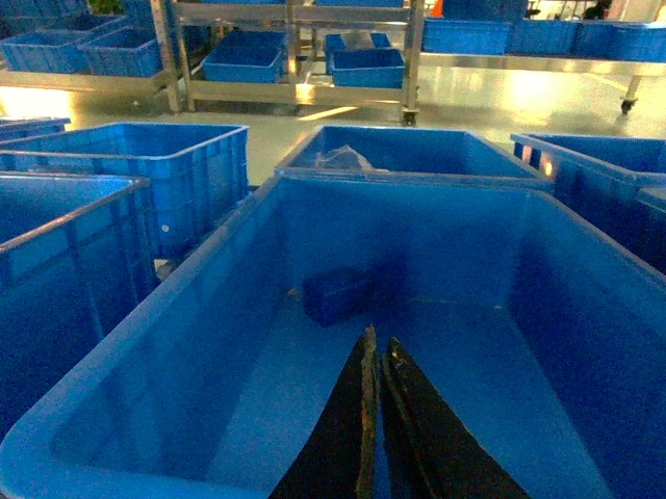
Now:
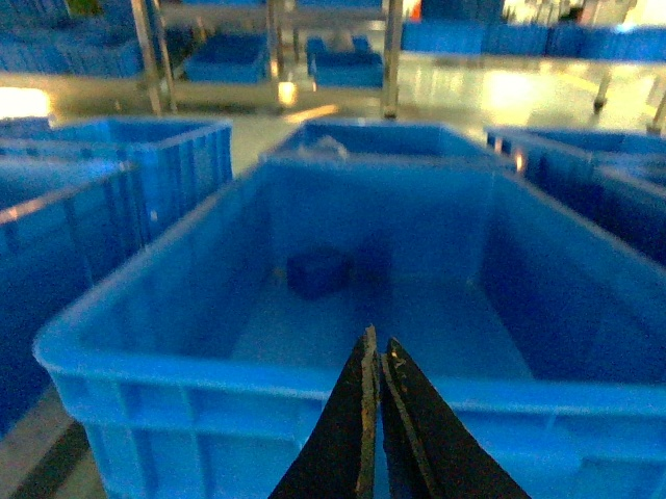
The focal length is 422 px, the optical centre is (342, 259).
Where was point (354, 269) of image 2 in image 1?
[374, 291]
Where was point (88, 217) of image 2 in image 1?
[92, 241]
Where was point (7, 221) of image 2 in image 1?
[2, 254]
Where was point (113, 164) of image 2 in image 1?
[122, 179]
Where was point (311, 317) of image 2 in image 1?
[328, 347]
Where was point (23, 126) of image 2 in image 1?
[38, 129]
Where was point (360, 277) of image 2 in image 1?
[380, 299]
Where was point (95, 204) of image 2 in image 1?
[99, 226]
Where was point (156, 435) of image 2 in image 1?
out of view
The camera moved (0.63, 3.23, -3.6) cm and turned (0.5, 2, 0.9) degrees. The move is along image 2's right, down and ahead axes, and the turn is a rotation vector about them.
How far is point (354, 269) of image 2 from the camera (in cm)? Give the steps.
In image 1: (374, 291)
Lens distortion: small
Corrected for the turn = (374, 291) rotated by (-0.5, -2, -0.9) degrees = (360, 294)
Parallax in y = 294 - 269 = 25 px
Pixels from centre = 294 - 259 = 35 px
Depth = (focal length × move down - pixels from centre × move ahead) / parallax = (422 × 3.23 - 35 × (-3.6)) / 25 = (1363.06 - (-126)) / 25 = 1489.06 / 25 = 59.6 cm
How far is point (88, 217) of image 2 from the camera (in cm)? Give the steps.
In image 1: (92, 241)
Lens distortion: small
Corrected for the turn = (92, 241) rotated by (-0.5, -2, -0.9) degrees = (72, 248)
Parallax in y = 248 - 217 = 31 px
Pixels from centre = 248 - 259 = -11 px
Depth = (focal length × move down - pixels from centre × move ahead) / parallax = (422 × 3.23 - (-11) × (-3.6)) / 31 = (1363.06 - 39.6) / 31 = 1323.46 / 31 = 42.7 cm
